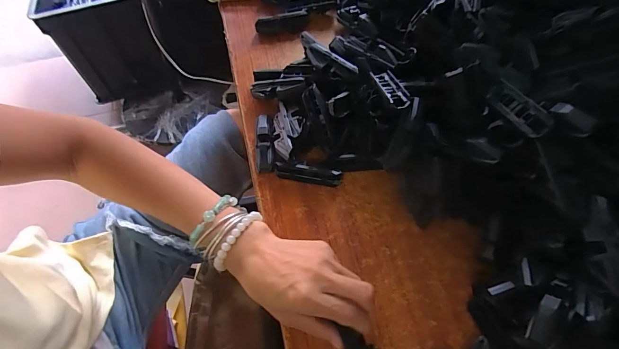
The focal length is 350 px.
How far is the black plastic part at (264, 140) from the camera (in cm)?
40.6
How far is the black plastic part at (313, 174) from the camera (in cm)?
38.6
